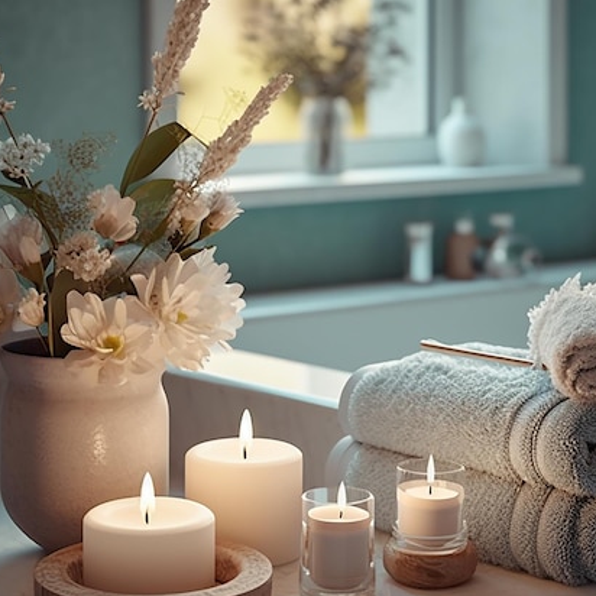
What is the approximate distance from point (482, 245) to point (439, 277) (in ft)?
0.34

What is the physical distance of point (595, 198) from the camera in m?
3.11

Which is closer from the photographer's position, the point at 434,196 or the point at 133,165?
the point at 133,165

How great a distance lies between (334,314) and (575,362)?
4.59 feet

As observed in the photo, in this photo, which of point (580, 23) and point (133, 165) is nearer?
point (133, 165)

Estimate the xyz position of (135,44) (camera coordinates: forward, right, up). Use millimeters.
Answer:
(2345, -260, 406)

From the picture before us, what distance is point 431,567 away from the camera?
1021 millimetres

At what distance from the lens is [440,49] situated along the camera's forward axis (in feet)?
10.1

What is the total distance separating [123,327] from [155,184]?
128 millimetres

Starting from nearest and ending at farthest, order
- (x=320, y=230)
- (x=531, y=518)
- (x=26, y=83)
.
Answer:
(x=531, y=518)
(x=26, y=83)
(x=320, y=230)

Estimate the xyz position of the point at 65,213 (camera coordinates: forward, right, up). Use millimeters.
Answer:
(1080, -170, 62)

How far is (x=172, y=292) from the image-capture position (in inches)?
41.4

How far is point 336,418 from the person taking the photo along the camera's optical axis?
4.33 feet

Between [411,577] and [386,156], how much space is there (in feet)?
6.72

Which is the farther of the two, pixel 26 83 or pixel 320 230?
pixel 320 230

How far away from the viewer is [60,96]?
2269 mm

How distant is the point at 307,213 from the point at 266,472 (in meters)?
1.58

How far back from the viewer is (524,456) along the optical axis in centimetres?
102

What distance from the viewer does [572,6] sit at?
9.82ft

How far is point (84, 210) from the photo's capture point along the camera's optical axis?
1.07 metres

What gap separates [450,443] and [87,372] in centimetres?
27

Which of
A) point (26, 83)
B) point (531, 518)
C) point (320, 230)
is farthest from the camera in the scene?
point (320, 230)

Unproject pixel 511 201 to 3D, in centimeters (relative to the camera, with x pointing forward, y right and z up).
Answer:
(295, 43, 20)
